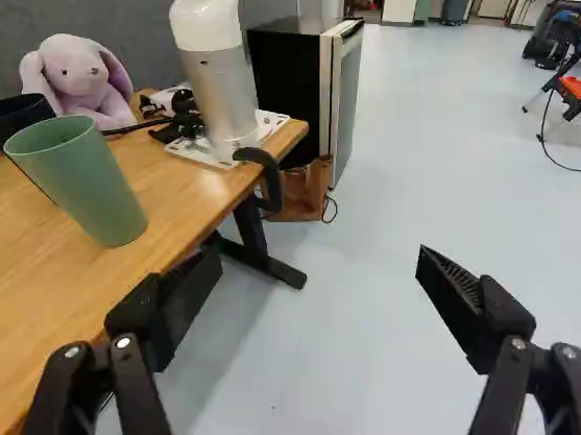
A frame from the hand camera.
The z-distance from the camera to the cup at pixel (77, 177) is 11 inches.
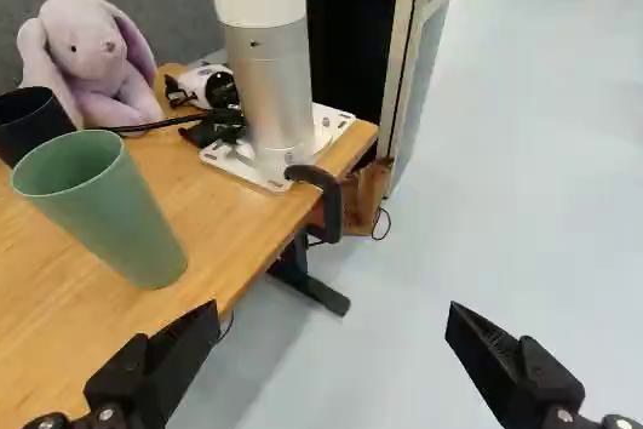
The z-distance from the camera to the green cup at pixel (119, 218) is 10 inches.
